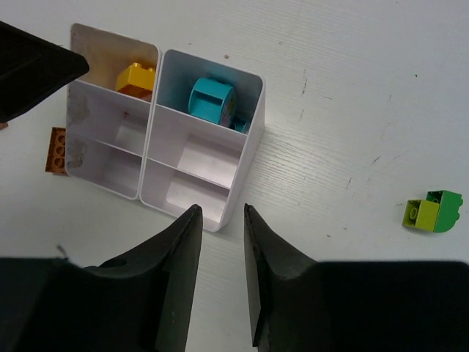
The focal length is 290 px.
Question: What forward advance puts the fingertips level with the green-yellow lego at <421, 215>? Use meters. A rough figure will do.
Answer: 0.08

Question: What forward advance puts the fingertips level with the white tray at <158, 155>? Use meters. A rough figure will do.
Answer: 0.14

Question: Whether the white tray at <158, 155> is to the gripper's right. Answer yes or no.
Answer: No

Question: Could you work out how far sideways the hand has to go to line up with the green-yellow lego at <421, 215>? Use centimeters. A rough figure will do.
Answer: right by 21

